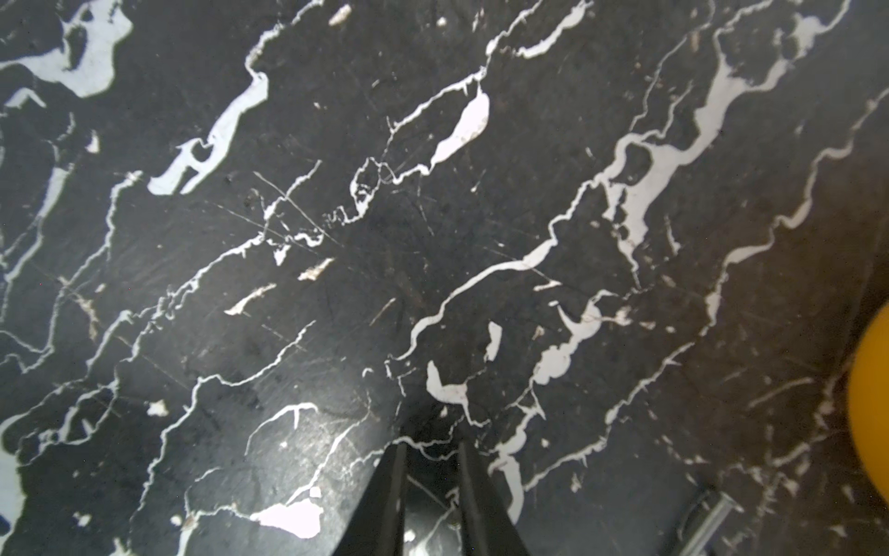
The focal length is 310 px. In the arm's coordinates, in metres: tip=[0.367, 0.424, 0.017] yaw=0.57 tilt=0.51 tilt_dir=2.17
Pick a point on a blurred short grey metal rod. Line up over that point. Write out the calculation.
Blurred short grey metal rod: at (707, 524)
Where the gripper would land: (433, 458)
Offset right in the picture ~ 0.082 m
Offset up in the picture ~ -0.016 m
Picture right, in the arm's axes = (cos(yaw), sin(yaw)) = (cos(0.57), sin(0.57)) = (0.842, 0.540)
Picture up, in the arm's axes = (-sin(yaw), cos(yaw)) = (-0.540, 0.842)
Move = offset right * picture right + offset up * picture up = 0.082 * (0.842, 0.540) + (-0.016) * (-0.540, 0.842) = (0.078, 0.031) m
New position = tip + move = (0.367, 0.424) + (0.078, 0.031) = (0.445, 0.455) m
Distance to move = sqrt(0.078**2 + 0.031**2) = 0.084 m
Lined up before moving (within 0.02 m)? 0.084 >= 0.02, so no
